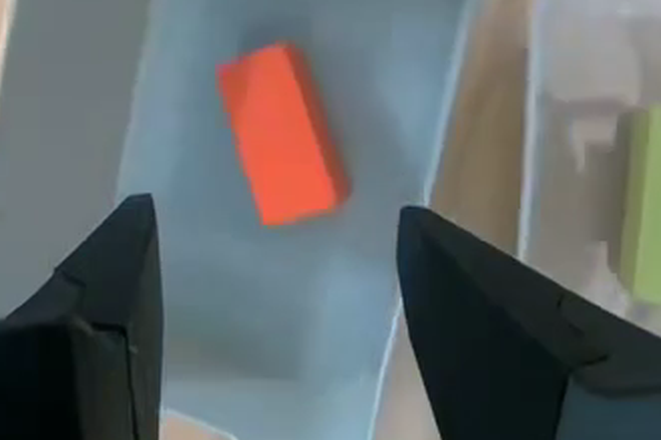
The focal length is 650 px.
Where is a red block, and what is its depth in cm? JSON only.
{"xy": [282, 135], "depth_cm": 23.1}
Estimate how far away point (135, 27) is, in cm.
26.9
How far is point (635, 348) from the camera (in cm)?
6.3
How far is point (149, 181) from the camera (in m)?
0.279
